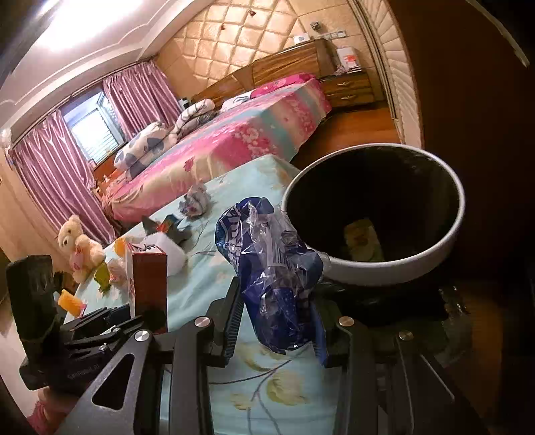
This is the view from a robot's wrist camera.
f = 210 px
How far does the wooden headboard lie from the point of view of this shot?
1602 millimeters.
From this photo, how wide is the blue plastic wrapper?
44 millimeters.
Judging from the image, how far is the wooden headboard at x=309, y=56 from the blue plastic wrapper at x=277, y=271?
2437 millimeters.
